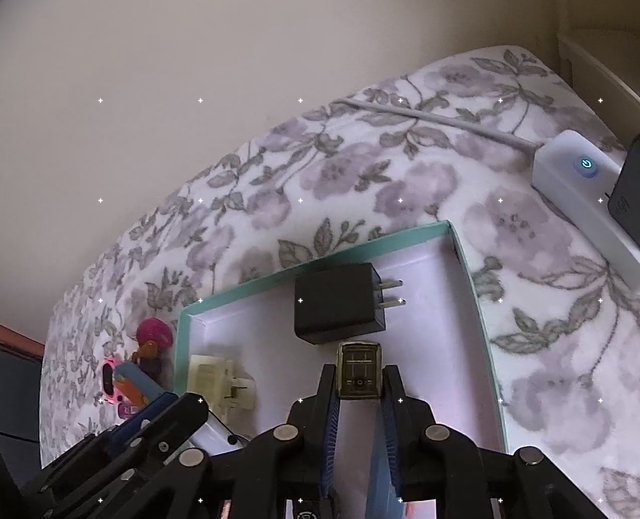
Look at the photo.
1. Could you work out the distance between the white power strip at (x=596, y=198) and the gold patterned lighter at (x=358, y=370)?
17.1 cm.
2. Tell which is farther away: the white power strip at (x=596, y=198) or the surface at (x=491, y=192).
The surface at (x=491, y=192).
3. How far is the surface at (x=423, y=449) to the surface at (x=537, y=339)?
12.1 cm.
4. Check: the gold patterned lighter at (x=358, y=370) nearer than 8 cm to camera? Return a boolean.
False
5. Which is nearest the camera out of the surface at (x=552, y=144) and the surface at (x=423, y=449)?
The surface at (x=423, y=449).
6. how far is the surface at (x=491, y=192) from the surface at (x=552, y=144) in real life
5.9 cm.
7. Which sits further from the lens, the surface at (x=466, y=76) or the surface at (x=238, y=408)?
The surface at (x=466, y=76).
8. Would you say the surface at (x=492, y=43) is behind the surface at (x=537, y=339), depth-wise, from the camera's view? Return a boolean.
True
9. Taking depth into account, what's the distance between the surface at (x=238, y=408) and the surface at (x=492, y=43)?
48.5 cm.
